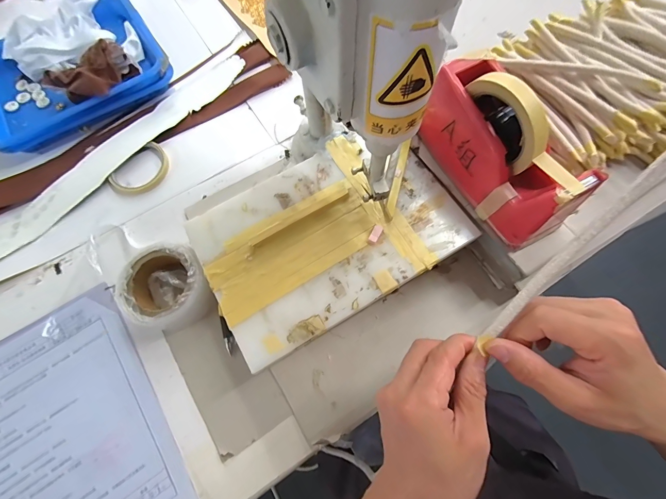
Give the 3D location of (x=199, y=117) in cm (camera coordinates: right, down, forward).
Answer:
(-21.4, -21.2, 51.6)

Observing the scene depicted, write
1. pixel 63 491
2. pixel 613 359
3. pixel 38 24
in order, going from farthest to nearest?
pixel 38 24 → pixel 63 491 → pixel 613 359

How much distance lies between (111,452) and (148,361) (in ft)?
0.32

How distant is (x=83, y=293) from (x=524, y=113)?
0.55 metres

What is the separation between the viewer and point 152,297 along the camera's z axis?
407mm

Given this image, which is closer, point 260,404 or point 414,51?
point 414,51

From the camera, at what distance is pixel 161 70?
1.664 feet

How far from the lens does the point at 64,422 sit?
37.1cm

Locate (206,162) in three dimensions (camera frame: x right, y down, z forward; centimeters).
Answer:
(-19.5, -13.5, 49.5)

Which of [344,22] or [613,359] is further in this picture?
[613,359]

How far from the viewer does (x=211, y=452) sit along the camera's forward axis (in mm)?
358

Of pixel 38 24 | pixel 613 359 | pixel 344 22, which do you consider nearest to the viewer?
pixel 344 22

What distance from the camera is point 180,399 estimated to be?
37.9 cm

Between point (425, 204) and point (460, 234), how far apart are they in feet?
0.18

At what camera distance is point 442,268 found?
16.80 inches

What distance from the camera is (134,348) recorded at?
0.40 meters

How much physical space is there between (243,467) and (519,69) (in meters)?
0.57

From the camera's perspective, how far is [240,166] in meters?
0.49

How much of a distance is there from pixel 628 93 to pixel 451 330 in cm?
33.9

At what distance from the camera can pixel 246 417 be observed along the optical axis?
36.8 cm

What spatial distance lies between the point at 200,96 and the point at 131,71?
108 millimetres

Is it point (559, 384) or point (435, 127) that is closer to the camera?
point (559, 384)

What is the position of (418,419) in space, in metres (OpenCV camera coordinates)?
(0.056, 0.112, 0.212)
